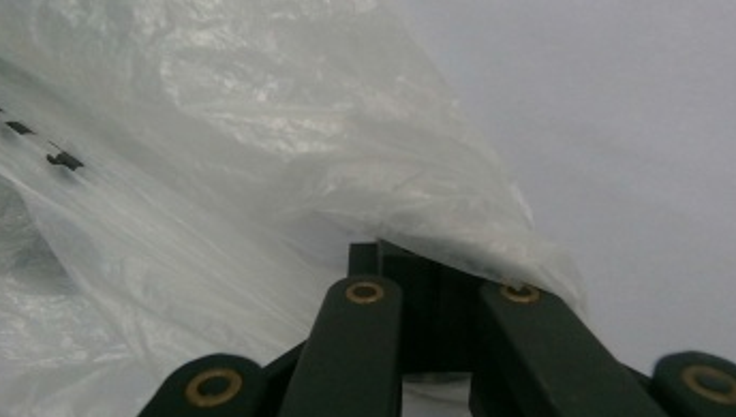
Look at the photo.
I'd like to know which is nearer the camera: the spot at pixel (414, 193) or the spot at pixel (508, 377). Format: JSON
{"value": "spot at pixel (508, 377)"}

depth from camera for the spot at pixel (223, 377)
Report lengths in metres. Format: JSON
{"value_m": 0.058}

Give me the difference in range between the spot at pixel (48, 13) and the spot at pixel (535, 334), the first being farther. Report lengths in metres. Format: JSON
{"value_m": 0.074}

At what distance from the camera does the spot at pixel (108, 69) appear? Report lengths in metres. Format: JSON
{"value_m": 0.121}

